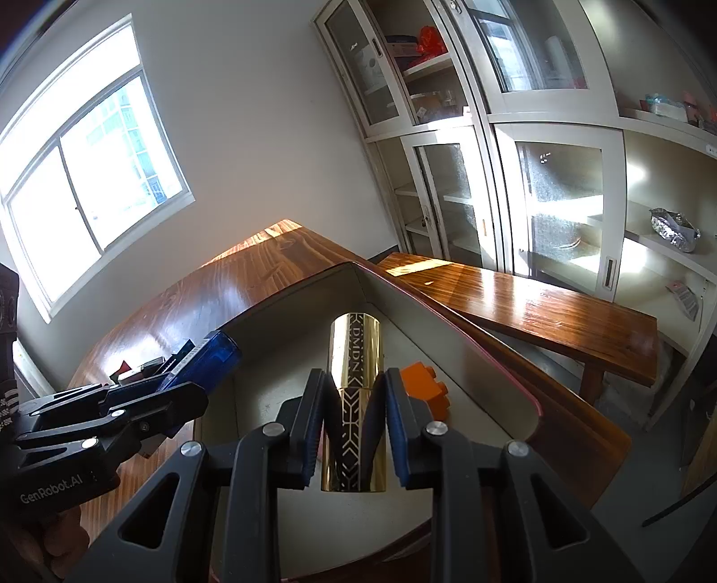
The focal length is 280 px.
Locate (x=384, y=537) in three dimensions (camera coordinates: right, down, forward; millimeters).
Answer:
(17, 132, 116)

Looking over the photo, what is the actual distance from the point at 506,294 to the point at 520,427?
67.7 centimetres

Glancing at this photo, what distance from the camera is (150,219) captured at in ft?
3.673

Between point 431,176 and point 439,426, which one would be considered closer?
point 439,426

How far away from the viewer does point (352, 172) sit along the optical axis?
1.423 meters

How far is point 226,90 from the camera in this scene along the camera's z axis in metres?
0.970

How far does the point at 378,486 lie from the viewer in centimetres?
8.7

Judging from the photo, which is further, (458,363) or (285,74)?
(285,74)

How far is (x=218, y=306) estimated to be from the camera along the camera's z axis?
47.5cm

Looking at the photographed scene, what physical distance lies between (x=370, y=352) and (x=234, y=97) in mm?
1527

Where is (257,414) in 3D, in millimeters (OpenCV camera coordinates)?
(-88, 98, 227)

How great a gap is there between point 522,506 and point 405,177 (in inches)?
67.68

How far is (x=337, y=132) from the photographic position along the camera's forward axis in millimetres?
1290

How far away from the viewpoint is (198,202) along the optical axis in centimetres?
116.5

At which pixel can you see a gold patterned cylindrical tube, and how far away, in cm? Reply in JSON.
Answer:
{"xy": [356, 404], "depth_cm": 10.2}

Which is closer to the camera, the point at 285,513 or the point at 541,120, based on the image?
the point at 285,513

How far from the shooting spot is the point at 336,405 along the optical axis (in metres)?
0.104

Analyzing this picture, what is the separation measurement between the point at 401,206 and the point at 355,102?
2.249 feet
